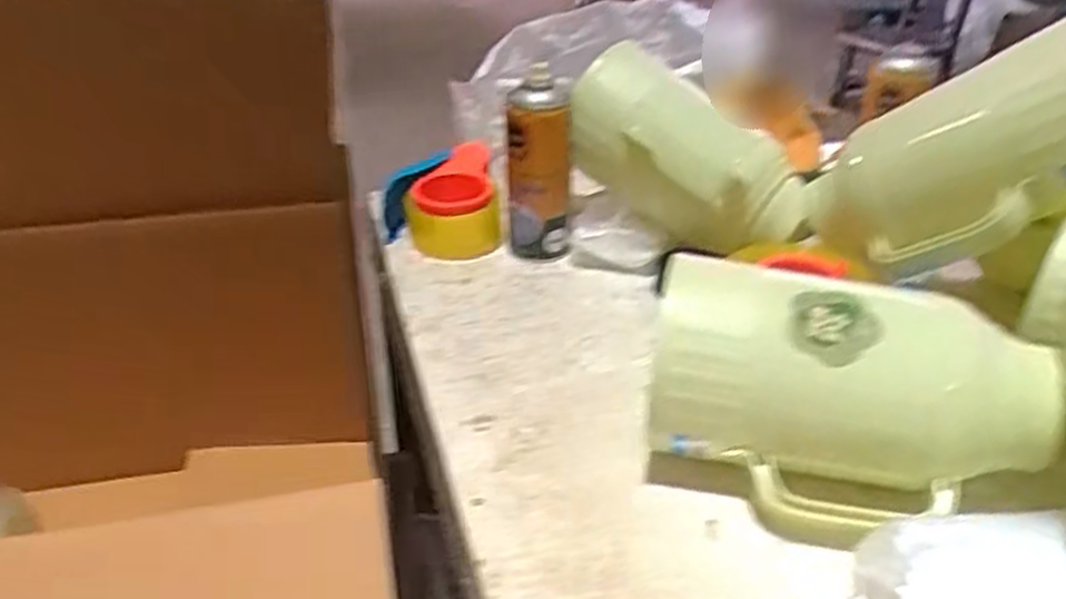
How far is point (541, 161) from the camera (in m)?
0.807
